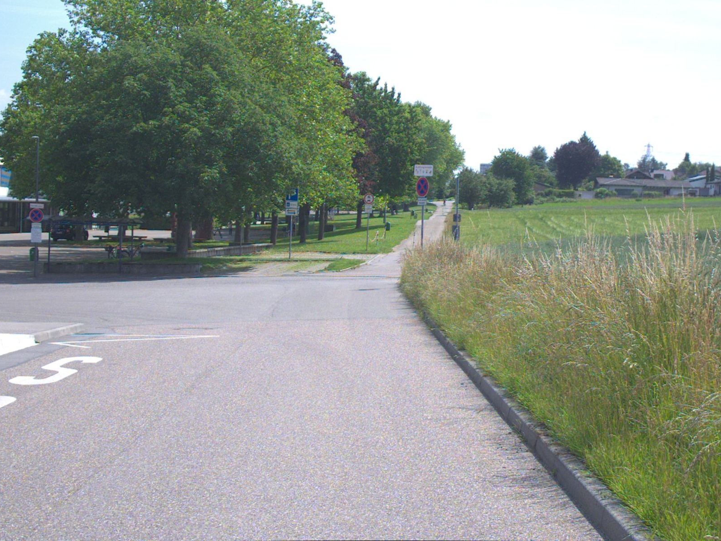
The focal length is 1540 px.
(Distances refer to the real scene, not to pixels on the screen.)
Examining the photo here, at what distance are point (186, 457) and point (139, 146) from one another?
55.8 metres

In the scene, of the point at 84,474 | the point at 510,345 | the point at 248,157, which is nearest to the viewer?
the point at 84,474

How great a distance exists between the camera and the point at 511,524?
838 cm

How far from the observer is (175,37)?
7806 cm

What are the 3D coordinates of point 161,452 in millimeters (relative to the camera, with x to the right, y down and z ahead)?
(-1428, 1299, 11114)

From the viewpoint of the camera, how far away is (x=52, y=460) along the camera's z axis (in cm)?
1061

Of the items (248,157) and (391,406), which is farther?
(248,157)

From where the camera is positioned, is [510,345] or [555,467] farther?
[510,345]

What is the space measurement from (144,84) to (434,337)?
44.9 m

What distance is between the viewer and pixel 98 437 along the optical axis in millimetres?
11840

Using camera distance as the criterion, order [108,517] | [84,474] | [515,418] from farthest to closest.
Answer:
[515,418] → [84,474] → [108,517]

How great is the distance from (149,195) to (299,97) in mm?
8568

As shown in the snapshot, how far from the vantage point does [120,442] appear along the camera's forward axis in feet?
37.9

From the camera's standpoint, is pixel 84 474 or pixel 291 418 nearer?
pixel 84 474

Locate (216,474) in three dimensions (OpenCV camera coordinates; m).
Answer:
(-0.93, 1.31, 10.01)

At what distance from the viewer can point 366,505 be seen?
351 inches

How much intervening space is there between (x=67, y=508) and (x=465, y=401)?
21.6ft

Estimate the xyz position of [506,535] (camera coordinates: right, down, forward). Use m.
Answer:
(0.76, 1.37, 8.04)

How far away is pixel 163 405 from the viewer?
1421cm

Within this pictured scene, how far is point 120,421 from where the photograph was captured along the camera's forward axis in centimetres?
1290

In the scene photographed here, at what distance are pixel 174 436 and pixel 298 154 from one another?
5493 cm

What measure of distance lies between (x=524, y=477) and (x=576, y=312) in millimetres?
2486

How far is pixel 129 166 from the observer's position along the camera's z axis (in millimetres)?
66089
